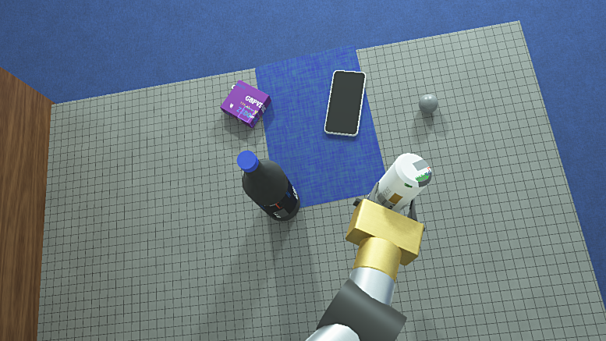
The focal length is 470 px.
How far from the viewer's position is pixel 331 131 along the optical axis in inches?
40.33

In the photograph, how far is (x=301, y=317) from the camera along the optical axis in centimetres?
93.0

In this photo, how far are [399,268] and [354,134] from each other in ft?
0.954

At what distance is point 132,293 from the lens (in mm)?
992

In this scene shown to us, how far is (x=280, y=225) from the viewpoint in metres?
0.989

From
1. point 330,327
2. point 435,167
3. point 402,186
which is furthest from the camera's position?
point 435,167

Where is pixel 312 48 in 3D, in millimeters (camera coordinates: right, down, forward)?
(36, -471, 1832)

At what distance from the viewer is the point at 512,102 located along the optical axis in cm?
99.5

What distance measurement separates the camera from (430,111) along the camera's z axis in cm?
98.8

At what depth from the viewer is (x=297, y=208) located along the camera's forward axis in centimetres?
97.7

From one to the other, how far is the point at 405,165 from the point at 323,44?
3.933 ft

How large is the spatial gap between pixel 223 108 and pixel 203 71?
0.886 meters

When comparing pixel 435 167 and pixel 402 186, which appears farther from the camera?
pixel 435 167

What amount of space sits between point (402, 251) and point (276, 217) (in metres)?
0.307

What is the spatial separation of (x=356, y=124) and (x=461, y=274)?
0.366 m

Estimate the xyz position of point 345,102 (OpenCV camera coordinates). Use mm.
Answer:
(94, -149, 1039)

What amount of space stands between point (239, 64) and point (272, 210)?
43.62 inches

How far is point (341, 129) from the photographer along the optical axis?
40.23 inches

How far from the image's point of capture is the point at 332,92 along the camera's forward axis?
1.051 meters

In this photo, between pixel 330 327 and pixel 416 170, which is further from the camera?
pixel 416 170

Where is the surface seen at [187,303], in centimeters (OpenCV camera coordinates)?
(-23.8, 27.3, 97.0)

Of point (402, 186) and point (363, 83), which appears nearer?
point (402, 186)

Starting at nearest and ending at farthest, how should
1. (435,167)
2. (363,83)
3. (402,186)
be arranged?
(402,186), (435,167), (363,83)
